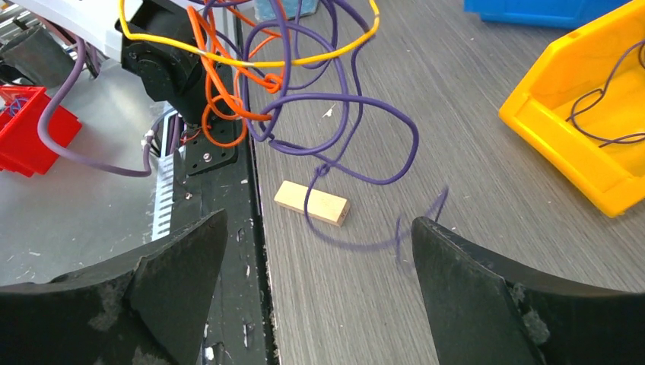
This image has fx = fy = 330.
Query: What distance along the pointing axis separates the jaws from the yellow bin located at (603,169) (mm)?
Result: 71 millimetres
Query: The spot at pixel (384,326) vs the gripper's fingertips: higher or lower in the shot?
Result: lower
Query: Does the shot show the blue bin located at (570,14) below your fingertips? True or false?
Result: false
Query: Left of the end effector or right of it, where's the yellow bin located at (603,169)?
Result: right
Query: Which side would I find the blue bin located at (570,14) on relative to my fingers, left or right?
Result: right
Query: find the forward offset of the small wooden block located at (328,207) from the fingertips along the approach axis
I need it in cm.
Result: 10.0 centimetres
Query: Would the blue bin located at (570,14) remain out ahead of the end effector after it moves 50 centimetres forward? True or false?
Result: false
